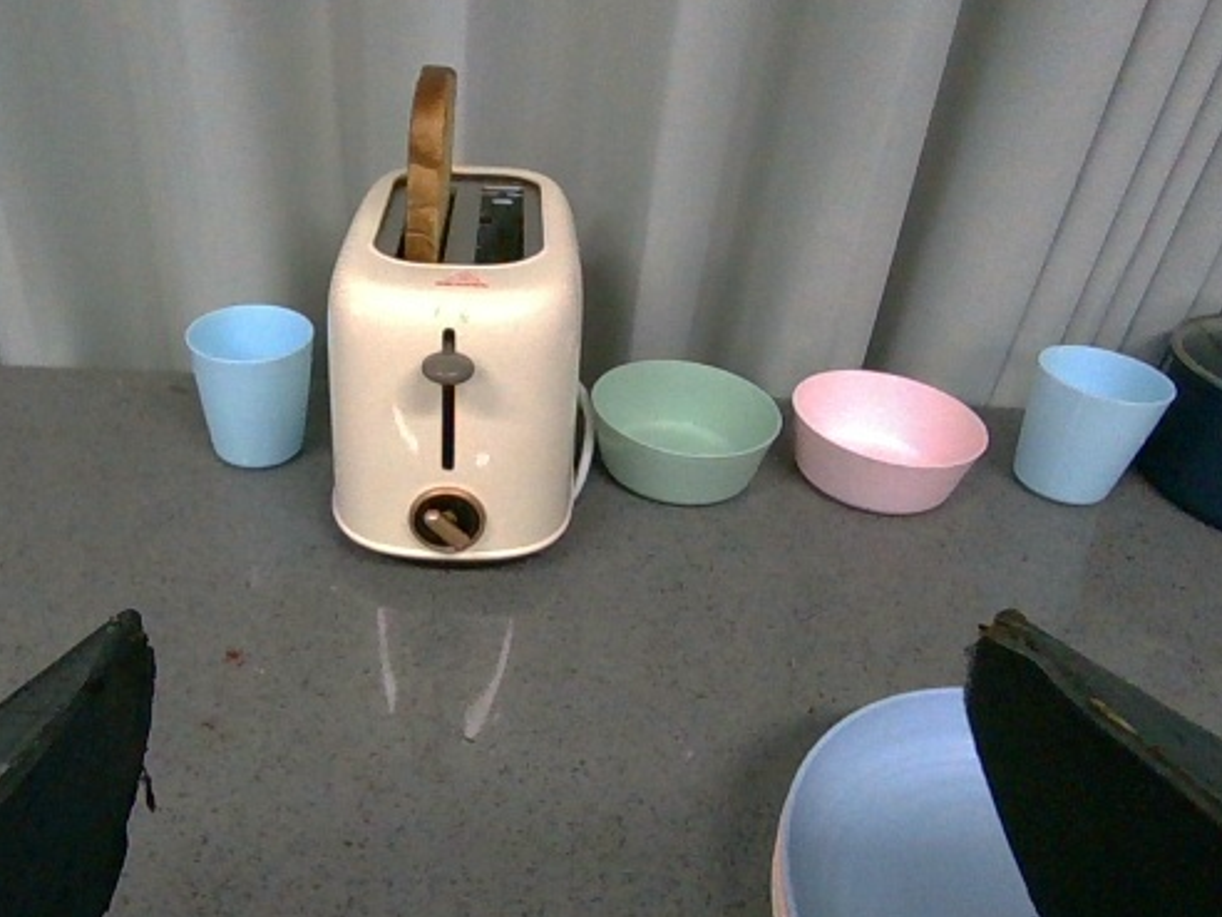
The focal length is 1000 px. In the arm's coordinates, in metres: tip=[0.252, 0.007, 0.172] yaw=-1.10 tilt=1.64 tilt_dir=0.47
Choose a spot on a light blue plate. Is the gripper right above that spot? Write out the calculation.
Light blue plate: at (853, 866)
Going straight down, the gripper lands: below the image
Offset right in the image ≈ 0.151 m
Offset up in the image ≈ 0.191 m
Image right, in the arm's axes = (cos(yaw), sin(yaw)) = (cos(-1.10), sin(-1.10)) = (0.454, -0.891)
Image up, in the arm's axes = (-sin(yaw), cos(yaw)) = (0.891, 0.454)
Move = offset right × image right + offset up × image up = 0.151 × (0.454, -0.891) + 0.191 × (0.891, 0.454) = (0.239, -0.048) m
New position = tip + move = (0.252, 0.007) + (0.239, -0.048) = (0.491, -0.041) m
Distance to move = √(0.239² + (-0.048)²) = 0.244 m
Lined up (within 0.02 m)? 0.244 ≥ 0.02, so no
